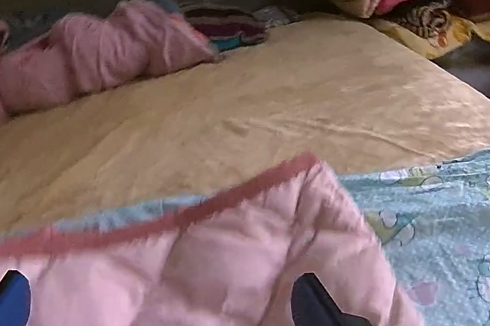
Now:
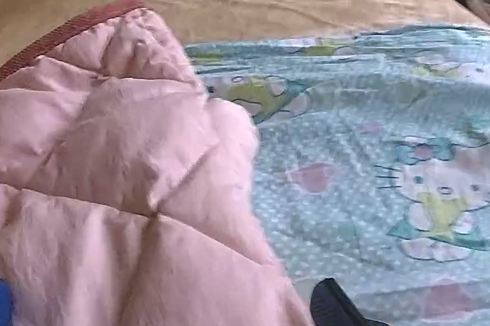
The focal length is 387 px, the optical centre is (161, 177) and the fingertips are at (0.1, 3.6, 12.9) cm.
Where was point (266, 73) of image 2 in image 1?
[377, 207]
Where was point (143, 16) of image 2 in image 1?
[320, 172]
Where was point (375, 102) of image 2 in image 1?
[463, 228]
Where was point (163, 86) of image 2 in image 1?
[354, 242]
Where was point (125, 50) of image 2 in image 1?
[315, 206]
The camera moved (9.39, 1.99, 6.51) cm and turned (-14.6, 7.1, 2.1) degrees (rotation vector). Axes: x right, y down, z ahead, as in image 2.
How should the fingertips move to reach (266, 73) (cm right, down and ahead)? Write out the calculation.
Match in image 1: (377, 207)
Lens distortion: too large to triangulate
Estimated depth ~ 33.8 cm
Right of the camera ~ 9.7 cm
Down from the camera ~ -9.6 cm
Offset = (right, down, depth) - fingertips = (9.7, -9.6, 33.8) - (0.1, 3.6, 12.9) = (9.6, -13.2, 20.9) cm
Would the fingertips close on that exact spot? no
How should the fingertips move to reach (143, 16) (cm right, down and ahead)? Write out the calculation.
Match in image 1: (320, 172)
Lens distortion: too large to triangulate
Estimated depth ~ 19.9 cm
Right of the camera ~ -1.0 cm
Down from the camera ~ -8.8 cm
Offset = (right, down, depth) - fingertips = (-1.0, -8.8, 19.9) - (0.1, 3.6, 12.9) = (-1.1, -12.4, 7.0) cm
Would the fingertips close on that exact spot? no
